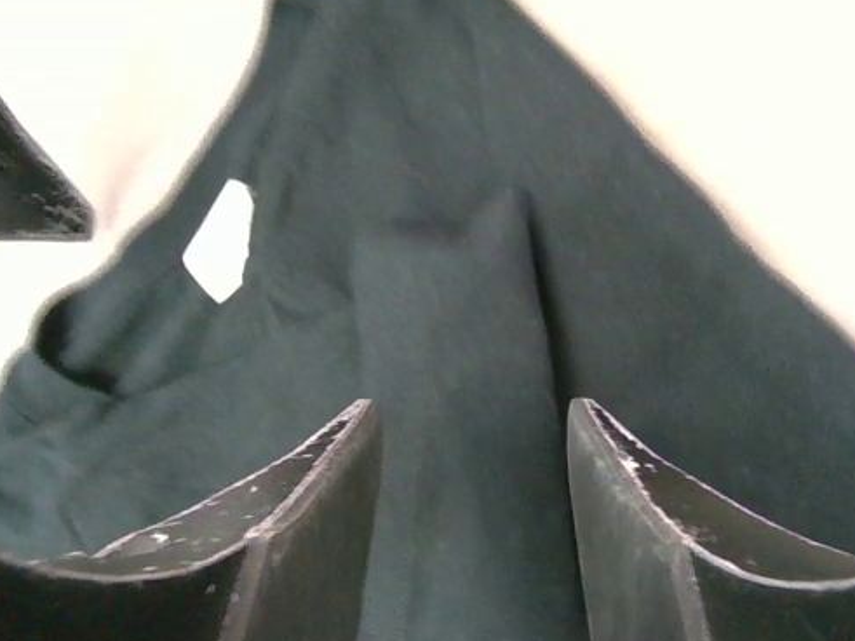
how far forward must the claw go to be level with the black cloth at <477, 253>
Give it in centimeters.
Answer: 5.1 centimeters
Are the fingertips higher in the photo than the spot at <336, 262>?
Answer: no
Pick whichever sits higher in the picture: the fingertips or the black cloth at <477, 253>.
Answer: the black cloth at <477, 253>
